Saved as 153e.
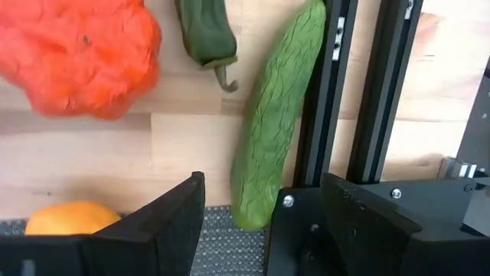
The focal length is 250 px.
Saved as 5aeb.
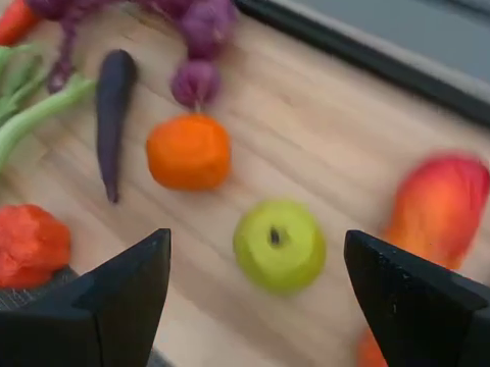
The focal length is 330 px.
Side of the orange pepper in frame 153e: left.
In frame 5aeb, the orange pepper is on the left.
